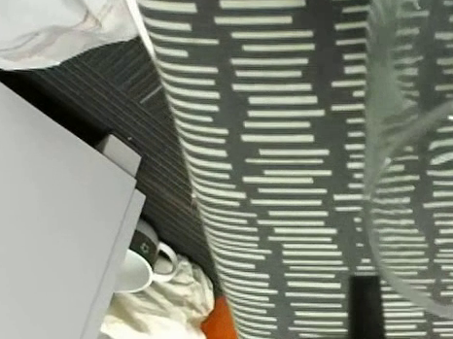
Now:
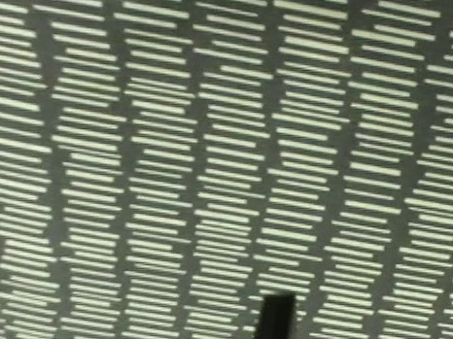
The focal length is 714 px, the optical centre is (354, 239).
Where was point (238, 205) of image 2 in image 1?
out of view
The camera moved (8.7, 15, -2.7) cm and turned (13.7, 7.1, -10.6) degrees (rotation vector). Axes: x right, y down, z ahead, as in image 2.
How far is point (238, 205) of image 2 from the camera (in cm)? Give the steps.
Match in image 1: out of view, so can't triangulate
Estimated depth ≈ 35.8 cm
